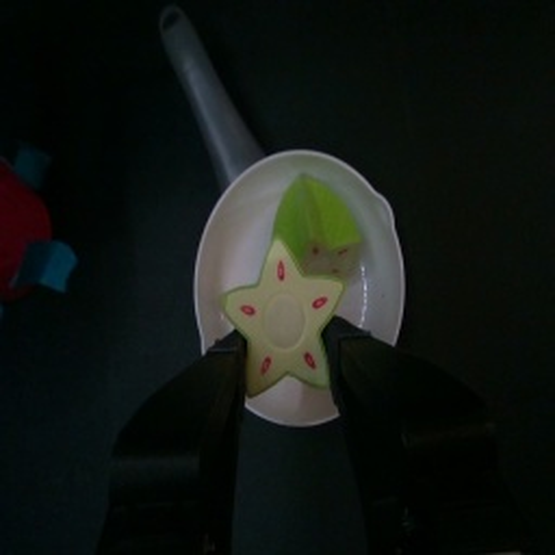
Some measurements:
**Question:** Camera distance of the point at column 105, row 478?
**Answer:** 22.3 cm

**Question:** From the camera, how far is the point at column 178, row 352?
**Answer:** 22.4 cm

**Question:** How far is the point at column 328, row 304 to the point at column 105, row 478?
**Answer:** 19.3 cm

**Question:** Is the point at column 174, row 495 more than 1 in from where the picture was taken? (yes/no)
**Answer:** Yes

